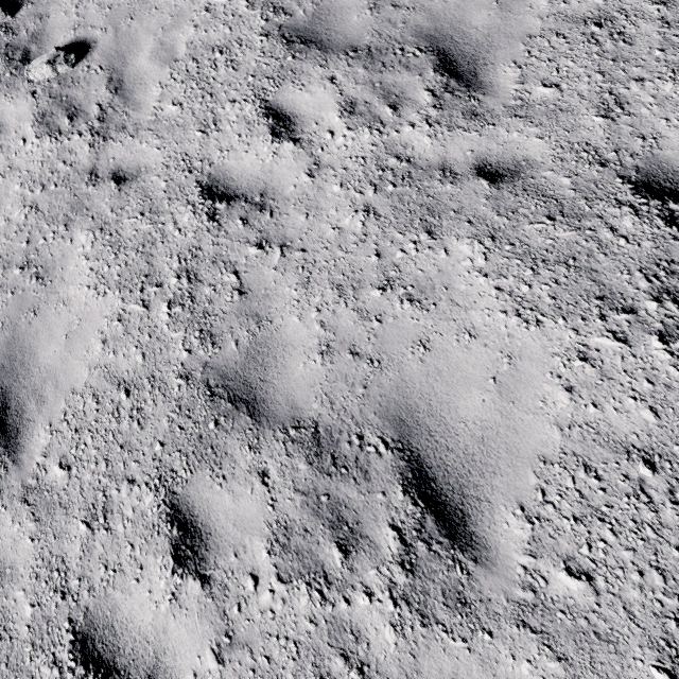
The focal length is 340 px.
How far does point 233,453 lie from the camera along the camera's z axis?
9.24ft

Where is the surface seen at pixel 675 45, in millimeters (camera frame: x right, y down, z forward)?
(3143, -2756, 3178)

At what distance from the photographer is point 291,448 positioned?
2.75m

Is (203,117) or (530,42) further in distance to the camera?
(203,117)

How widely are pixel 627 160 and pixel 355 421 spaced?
3.28 metres

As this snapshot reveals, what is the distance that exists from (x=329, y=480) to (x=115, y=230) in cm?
355

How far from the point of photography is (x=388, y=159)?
3.44 m

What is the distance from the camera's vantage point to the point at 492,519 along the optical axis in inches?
91.7

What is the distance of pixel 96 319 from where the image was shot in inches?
137

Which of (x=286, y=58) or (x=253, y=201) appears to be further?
(x=286, y=58)

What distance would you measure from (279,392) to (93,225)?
306cm

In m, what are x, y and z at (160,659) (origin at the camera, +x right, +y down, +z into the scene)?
(-1.30, 2.32, 2.46)

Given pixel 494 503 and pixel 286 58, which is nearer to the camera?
pixel 494 503

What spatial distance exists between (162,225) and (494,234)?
338 cm

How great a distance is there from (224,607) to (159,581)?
1.86ft

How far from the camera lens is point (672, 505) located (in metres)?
2.14

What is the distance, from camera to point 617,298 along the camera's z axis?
2.59 m

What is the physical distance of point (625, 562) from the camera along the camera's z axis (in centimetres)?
211

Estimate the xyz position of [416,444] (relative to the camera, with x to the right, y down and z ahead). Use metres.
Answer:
(0.58, 0.79, 2.58)

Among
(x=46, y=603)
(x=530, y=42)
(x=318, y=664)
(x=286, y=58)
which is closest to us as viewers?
(x=318, y=664)

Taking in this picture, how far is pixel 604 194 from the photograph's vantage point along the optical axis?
291 centimetres

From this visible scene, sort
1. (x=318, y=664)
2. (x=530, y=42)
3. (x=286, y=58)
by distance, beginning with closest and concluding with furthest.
1. (x=318, y=664)
2. (x=530, y=42)
3. (x=286, y=58)

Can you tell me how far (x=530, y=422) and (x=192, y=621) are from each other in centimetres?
287
